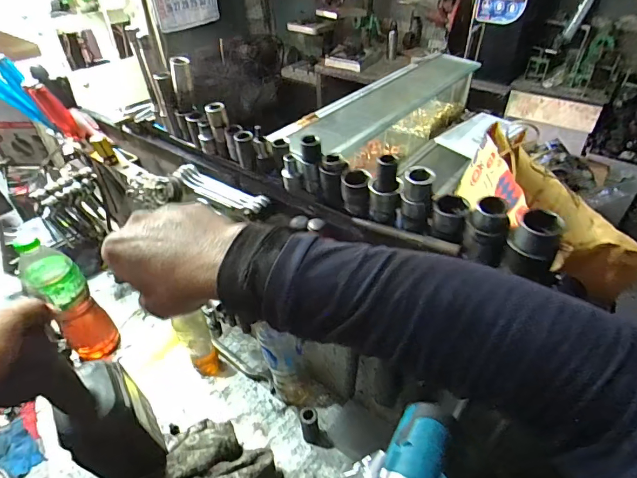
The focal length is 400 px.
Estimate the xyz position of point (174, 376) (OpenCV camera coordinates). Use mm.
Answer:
(-270, 259, 763)

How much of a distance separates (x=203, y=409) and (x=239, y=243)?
1.800 ft

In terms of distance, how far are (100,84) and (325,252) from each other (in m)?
1.312

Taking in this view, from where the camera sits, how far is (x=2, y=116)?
83.6 cm

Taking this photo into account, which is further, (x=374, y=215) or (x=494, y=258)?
(x=374, y=215)

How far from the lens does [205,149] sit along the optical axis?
51.5 centimetres

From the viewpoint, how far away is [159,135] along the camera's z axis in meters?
0.595

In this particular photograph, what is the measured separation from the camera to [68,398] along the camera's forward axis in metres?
0.436

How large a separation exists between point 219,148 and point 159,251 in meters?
0.256

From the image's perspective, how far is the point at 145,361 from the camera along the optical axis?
2.608 ft

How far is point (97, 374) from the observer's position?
48.9 centimetres

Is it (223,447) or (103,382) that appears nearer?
(103,382)

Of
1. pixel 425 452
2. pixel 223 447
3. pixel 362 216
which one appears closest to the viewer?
pixel 425 452

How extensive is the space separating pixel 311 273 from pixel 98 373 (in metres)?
0.385

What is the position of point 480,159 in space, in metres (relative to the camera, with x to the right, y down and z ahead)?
(0.271, -0.134, 0.662)

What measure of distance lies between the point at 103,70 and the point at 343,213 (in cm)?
118.8

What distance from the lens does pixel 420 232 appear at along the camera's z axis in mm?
373

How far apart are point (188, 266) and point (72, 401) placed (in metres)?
0.290

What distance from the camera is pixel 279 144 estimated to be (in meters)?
0.449

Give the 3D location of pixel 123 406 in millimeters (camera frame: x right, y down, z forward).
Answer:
(-231, 199, 485)

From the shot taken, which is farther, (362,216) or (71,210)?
(71,210)

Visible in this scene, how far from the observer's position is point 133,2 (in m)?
1.324

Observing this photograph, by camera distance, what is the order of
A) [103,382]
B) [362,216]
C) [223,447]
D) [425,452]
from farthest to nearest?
[223,447], [103,382], [362,216], [425,452]
